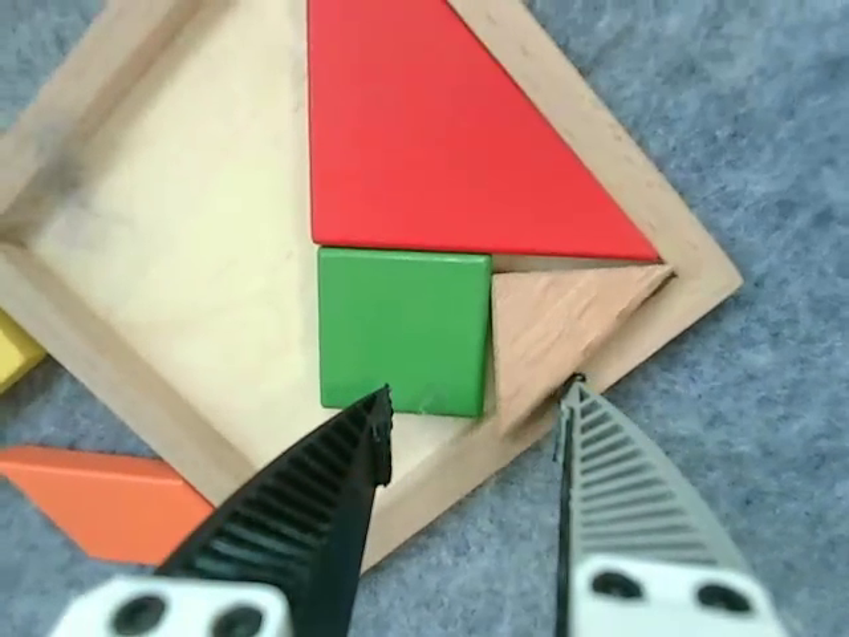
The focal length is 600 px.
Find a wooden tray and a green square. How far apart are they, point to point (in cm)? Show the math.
Wooden tray: at (118, 384), depth: about 13.7 cm
Green square: at (405, 327), depth: about 12.5 cm
Difference across the image: about 6.7 cm
Depth difference = 13.7 - 12.5 = 1.2 cm
Total distance = sqrt(difference across the image^2 + depth difference^2) = sqrt(6.7^2 + 1.2^2) = 6.8 cm
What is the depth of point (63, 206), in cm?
13.2
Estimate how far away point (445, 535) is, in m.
0.148
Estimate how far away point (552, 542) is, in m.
0.146
